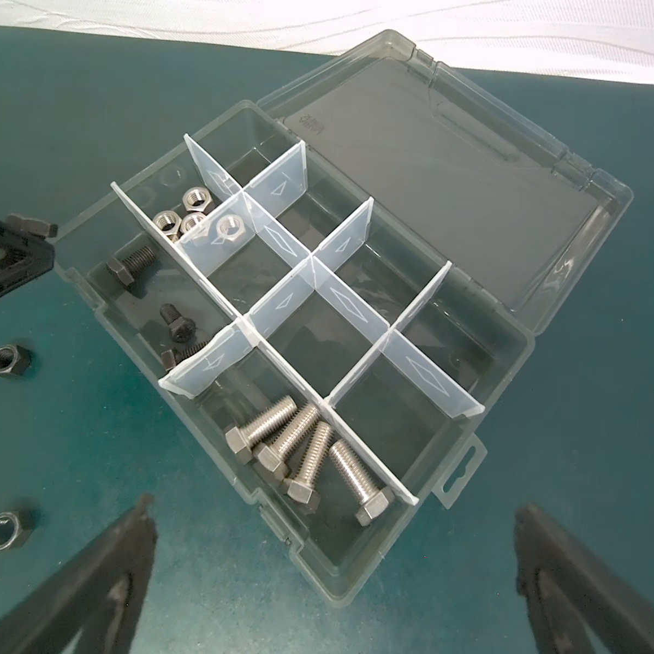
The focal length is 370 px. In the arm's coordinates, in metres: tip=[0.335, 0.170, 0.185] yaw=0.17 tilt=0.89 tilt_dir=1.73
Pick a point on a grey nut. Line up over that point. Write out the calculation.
Grey nut: pixel (12, 358)
Where the gripper would land: (324, 505)
Offset right in the picture ≈ -0.239 m
Offset up in the picture ≈ 0.098 m
Picture right, in the arm's axes = (cos(yaw), sin(yaw)) = (cos(0.17), sin(0.17)) = (0.986, 0.169)
Picture up, in the arm's axes = (-sin(yaw), cos(yaw)) = (-0.169, 0.986)
Move = offset right × picture right + offset up × picture up = -0.239 × (0.986, 0.169) + 0.098 × (-0.169, 0.986) = (-0.252, 0.056) m
Target = tip + move = (0.335, 0.170) + (-0.252, 0.056) = (0.083, 0.226) m
Distance to move = √((-0.252)² + 0.056²) = 0.258 m
Lined up before the move (within 0.02 m)? 0.258 ≥ 0.02, so no
